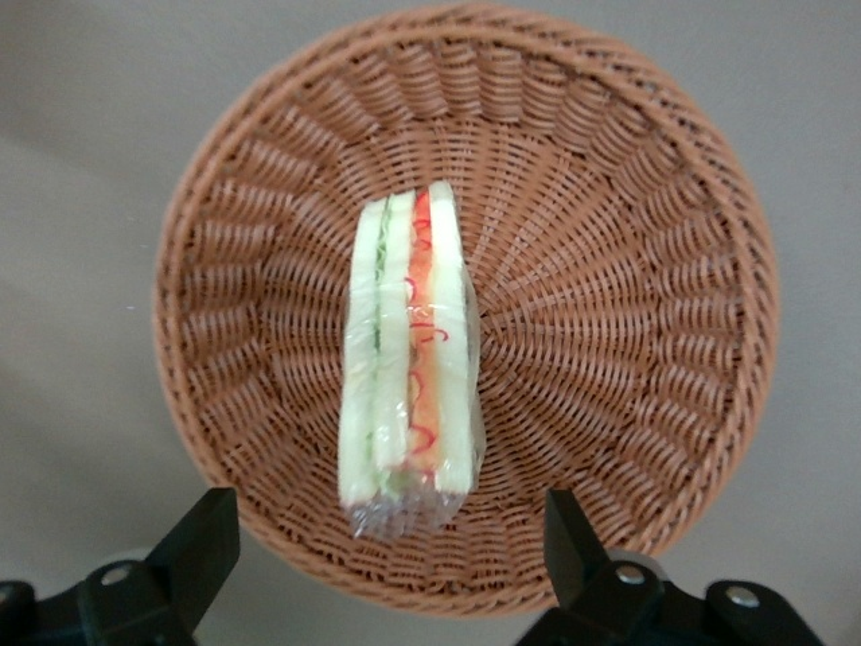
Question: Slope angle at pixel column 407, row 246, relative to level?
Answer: 44°.

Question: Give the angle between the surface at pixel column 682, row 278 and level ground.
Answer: 70°.

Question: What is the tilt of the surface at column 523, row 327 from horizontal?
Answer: 3°.

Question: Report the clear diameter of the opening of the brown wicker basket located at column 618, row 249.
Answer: 27.5 centimeters.

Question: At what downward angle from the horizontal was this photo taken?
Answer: 79°.

